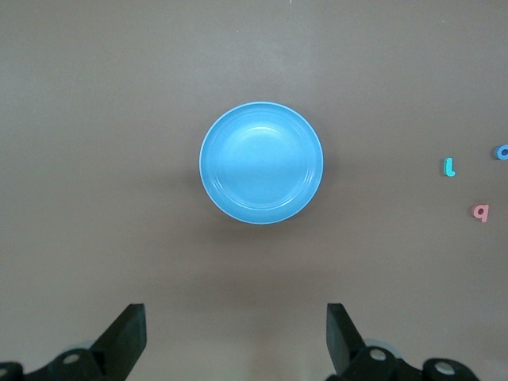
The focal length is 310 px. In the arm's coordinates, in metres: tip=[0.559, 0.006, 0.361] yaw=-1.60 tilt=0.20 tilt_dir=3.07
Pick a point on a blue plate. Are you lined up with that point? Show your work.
Blue plate: at (261, 162)
Spot straight below the gripper: (251, 169)
Offset right in the image ≈ 0.016 m
Offset up in the image ≈ 0.010 m
Image right, in the arm's axes = (cos(yaw), sin(yaw)) = (cos(-1.60), sin(-1.60)) = (-0.029, -1.000)
Image up, in the arm's axes = (-sin(yaw), cos(yaw)) = (1.000, -0.029)
Move = offset right × image right + offset up × image up = 0.016 × (-0.029, -1.000) + 0.010 × (1.000, -0.029) = (0.010, -0.016) m
Target = tip + move = (0.559, 0.006) + (0.010, -0.016) = (0.569, -0.010) m
Length of the move = √(0.010² + (-0.016)²) = 0.019 m
Lined up (within 0.02 m)? 0.019 < 0.02, so yes
